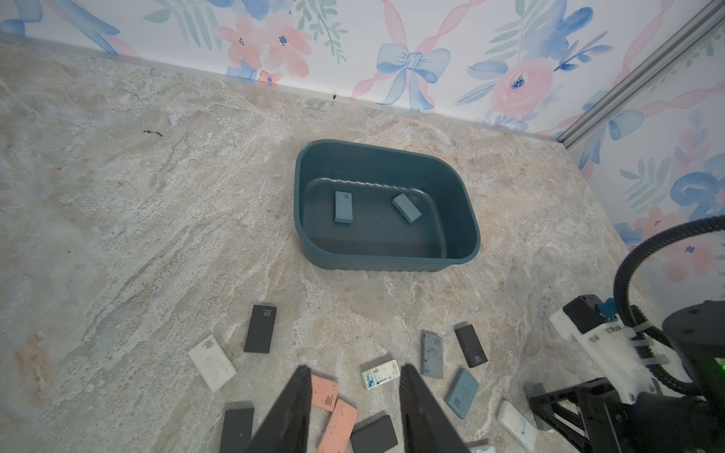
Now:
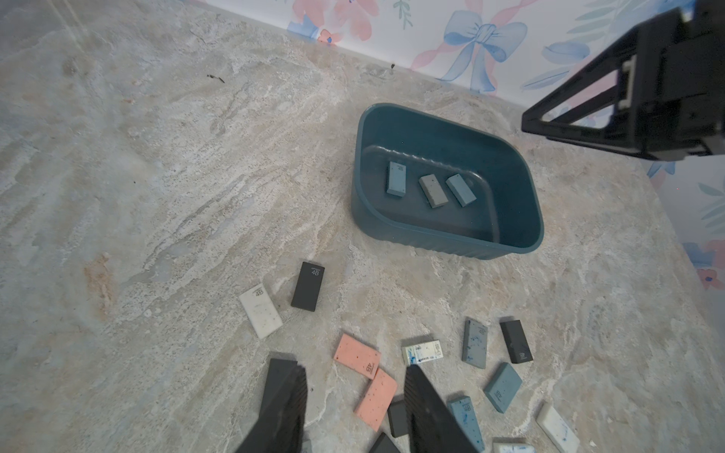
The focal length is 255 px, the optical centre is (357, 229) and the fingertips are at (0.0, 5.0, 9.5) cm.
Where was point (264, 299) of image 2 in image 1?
[215, 351]
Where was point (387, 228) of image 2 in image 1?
[333, 261]
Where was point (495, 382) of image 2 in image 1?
[453, 389]
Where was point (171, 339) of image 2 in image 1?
[117, 410]
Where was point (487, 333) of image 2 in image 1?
[442, 343]
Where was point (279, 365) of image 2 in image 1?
[235, 416]
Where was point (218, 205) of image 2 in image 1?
[162, 261]
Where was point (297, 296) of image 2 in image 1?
[249, 341]
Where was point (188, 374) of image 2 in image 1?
[138, 444]
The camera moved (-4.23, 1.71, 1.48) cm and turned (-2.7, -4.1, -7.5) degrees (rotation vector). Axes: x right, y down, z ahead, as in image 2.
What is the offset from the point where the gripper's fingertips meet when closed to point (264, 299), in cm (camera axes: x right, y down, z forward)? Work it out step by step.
Match in image 1: (215, 351)
Lens distortion: small
Corrected for the turn = (215, 351) rotated by (2.7, 4.1, 7.5) degrees = (227, 315)
Shift in x = 227 - 264 = -37 px
Pixels from centre = 227 - 357 = -130 px
Depth = (focal length × move right - pixels from centre × move ahead) / shift = (255 × (-4.23) - (-130) × 1.48) / (-37) = (-1078.65 - (-192.4)) / (-37) = -886.25 / (-37) = 24.0 cm
Right of the camera ≈ -8.8 cm
Down from the camera ≈ 6.1 cm
From the fingertips = (right, down, depth) - fingertips = (-8.8, 6.1, 24.0) - (0.0, 5.0, 9.5) = (-8.8, 1.1, 14.5) cm
Would the fingertips close on that exact spot? no
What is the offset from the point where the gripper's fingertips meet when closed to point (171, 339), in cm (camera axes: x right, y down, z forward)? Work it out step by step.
Match in image 1: (117, 410)
Lens distortion: small
Corrected for the turn = (117, 410) rotated by (2.7, 4.1, 7.5) degrees = (137, 354)
Shift in x = 137 - 171 = -34 px
Pixels from centre = 137 - 357 = -220 px
Depth = (focal length × move right - pixels from centre × move ahead) / shift = (255 × (-4.23) - (-220) × 1.48) / (-34) = (-1078.65 - (-325.6)) / (-34) = -753.05 / (-34) = 22.1 cm
Right of the camera ≈ -16.2 cm
Down from the camera ≈ 8.9 cm
From the fingertips = (right, down, depth) - fingertips = (-16.2, 8.9, 22.1) - (0.0, 5.0, 9.5) = (-16.2, 3.9, 12.6) cm
Would the fingertips close on that exact spot? no
